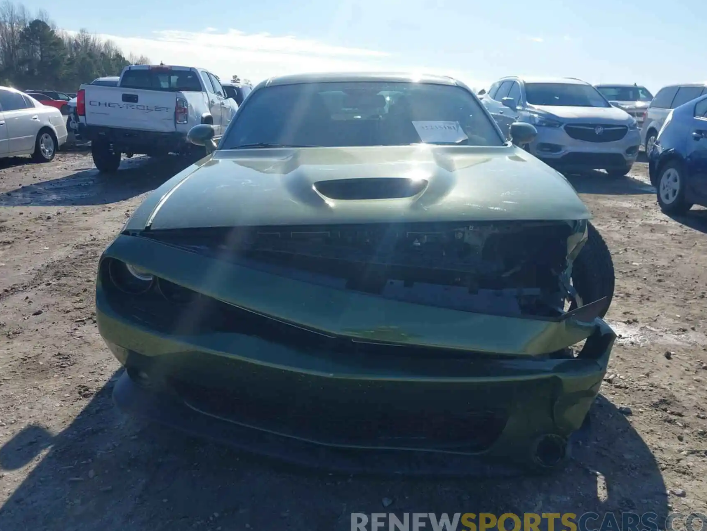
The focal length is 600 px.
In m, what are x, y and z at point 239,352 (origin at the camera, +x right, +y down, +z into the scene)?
(-0.38, 0.29, 2.02)

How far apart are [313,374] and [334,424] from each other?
0.27m

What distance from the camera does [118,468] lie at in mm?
2482

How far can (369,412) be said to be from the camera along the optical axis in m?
2.04

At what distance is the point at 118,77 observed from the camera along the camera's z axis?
13236mm

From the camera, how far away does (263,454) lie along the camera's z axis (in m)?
2.10

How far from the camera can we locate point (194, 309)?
2.19 metres

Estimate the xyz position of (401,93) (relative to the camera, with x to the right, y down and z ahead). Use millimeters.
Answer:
(304, -1093, 3803)

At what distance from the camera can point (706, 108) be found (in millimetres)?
7032

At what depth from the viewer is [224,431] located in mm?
2171

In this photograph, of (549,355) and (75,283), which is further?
(75,283)

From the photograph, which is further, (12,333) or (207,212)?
(12,333)

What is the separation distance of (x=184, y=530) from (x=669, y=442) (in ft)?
6.89

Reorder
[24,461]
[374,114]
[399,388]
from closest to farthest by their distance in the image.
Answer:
[399,388] → [24,461] → [374,114]

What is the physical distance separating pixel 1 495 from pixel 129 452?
478mm

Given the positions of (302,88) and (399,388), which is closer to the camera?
(399,388)

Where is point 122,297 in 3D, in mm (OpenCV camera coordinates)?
(-874, 120, 2284)

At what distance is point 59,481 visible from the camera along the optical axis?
2401 millimetres

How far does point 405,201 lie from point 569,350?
904mm

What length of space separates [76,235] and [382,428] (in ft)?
16.6

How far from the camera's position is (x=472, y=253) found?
7.29ft

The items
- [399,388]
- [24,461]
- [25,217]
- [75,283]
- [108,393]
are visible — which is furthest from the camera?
[25,217]

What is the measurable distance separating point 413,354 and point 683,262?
14.6ft
